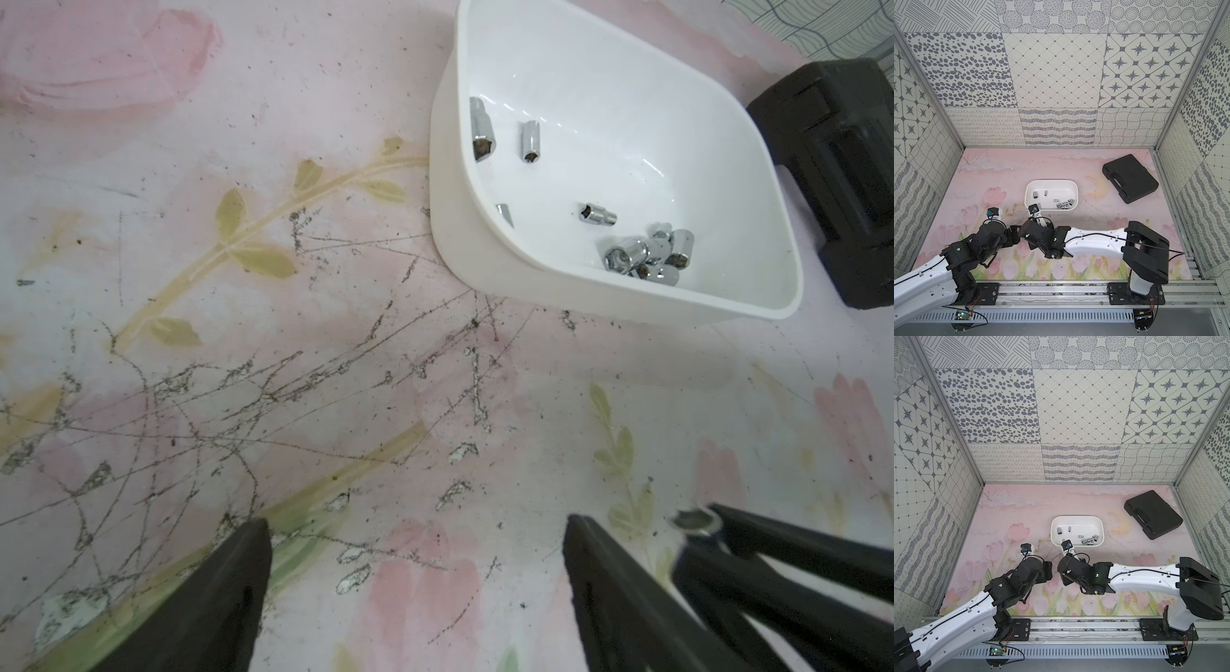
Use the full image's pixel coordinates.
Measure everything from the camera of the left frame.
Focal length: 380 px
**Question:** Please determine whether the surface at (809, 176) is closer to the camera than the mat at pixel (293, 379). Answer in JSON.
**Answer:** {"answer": false}

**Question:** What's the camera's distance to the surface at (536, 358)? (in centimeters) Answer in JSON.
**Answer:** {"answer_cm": 23}

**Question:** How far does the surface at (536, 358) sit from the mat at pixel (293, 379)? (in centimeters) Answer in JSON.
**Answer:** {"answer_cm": 14}

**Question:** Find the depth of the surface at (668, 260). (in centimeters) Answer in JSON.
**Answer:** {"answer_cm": 30}

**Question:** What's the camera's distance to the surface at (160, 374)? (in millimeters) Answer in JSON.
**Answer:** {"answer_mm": 145}

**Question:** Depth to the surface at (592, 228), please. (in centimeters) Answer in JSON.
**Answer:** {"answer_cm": 28}

